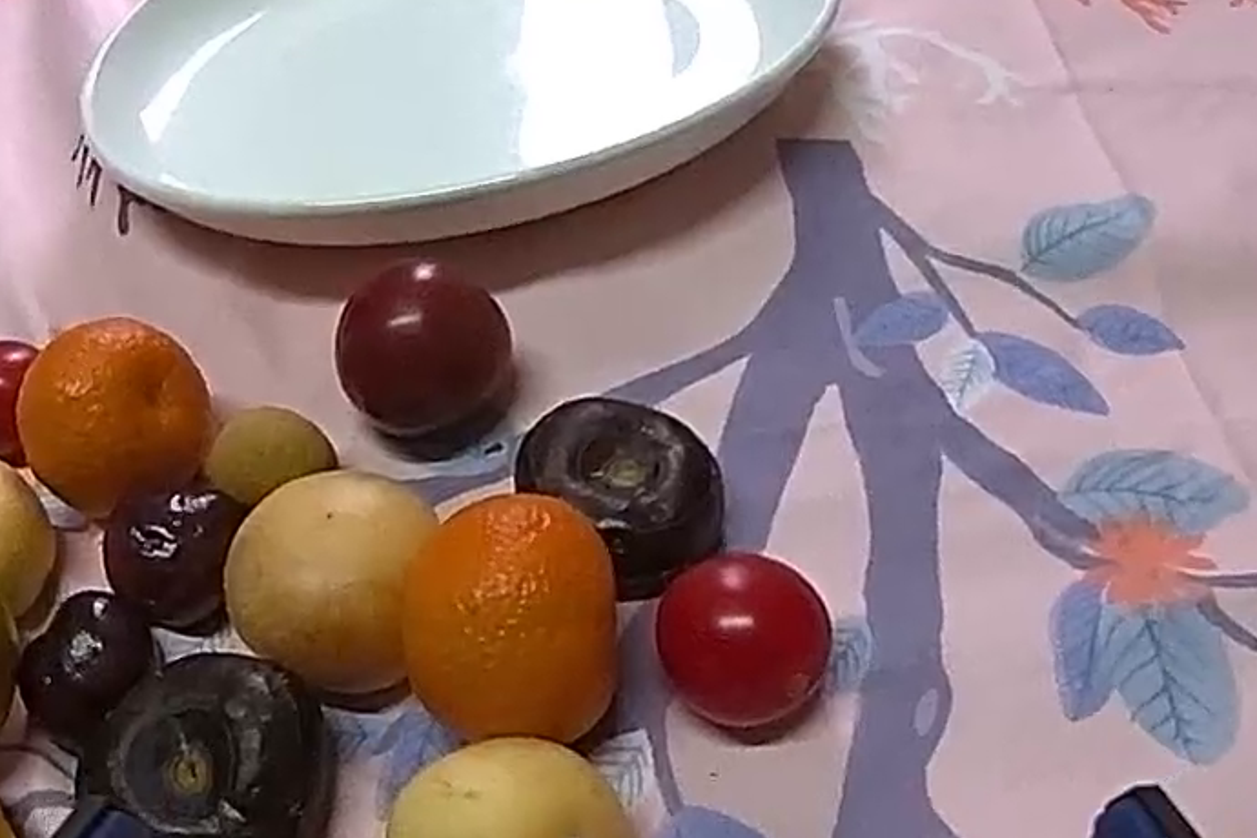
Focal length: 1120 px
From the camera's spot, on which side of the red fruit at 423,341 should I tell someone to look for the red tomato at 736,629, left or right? Right
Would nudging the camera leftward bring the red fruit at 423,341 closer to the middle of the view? Yes
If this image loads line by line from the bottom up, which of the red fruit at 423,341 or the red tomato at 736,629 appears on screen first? The red tomato
